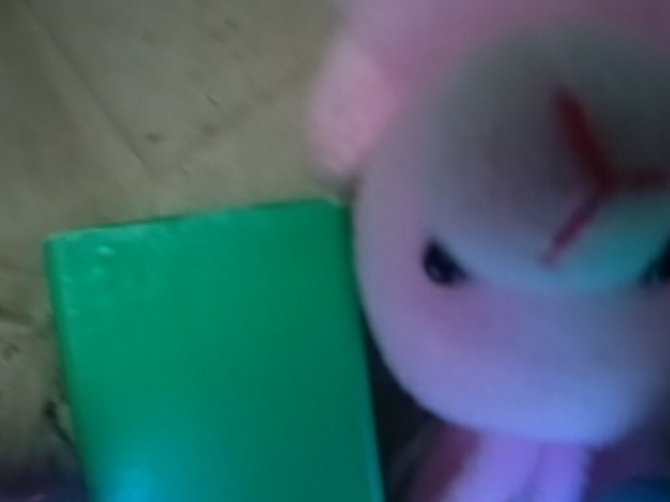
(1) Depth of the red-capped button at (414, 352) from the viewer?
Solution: I'd need a view that shows the red-capped button, and this one doesn't.
(2) Can you see a green block? Answer yes or no.
Solution: Yes
